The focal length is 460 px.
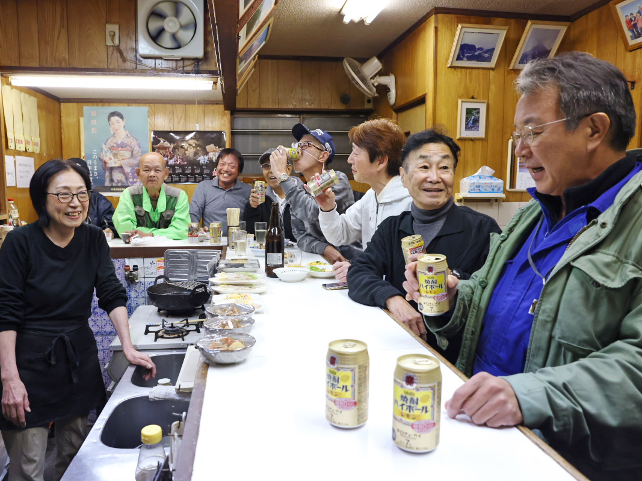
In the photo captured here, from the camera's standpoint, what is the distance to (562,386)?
99cm

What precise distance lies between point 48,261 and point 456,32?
13.6ft

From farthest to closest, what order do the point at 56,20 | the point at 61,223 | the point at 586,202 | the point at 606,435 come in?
the point at 56,20
the point at 61,223
the point at 586,202
the point at 606,435

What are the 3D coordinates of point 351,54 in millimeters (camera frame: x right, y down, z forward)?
(401, -2496, 6216)

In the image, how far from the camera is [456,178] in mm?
4817

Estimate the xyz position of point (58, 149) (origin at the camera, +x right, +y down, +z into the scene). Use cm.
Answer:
(-350, -121, 607)

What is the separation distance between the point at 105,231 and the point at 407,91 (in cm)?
362

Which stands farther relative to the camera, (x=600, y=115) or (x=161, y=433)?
(x=161, y=433)

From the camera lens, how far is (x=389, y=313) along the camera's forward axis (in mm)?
1823

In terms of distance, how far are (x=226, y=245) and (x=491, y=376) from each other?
133 inches

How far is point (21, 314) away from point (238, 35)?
1.80 meters

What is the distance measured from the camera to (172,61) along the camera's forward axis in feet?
14.9

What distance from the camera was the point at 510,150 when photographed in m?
4.82

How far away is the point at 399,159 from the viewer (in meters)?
2.67

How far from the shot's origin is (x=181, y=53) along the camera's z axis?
4438 mm

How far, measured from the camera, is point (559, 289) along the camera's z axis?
3.76 feet

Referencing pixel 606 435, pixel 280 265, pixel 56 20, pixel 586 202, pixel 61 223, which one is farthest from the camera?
pixel 56 20

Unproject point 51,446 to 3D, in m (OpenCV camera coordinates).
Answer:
(-1.92, 1.46, 3.24)

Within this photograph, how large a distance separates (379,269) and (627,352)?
1.16 meters

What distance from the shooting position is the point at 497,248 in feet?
4.92

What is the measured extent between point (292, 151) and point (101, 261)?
126 cm

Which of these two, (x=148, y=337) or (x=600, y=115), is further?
(x=148, y=337)

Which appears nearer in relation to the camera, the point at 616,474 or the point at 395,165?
the point at 616,474
